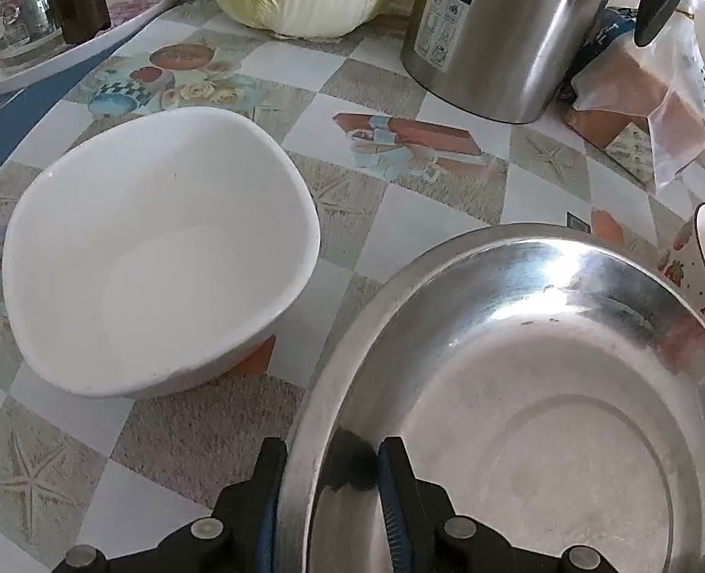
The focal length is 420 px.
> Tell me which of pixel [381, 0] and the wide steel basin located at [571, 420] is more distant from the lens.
pixel [381, 0]
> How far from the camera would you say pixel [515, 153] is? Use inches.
10.5
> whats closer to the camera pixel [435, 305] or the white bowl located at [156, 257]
pixel [435, 305]
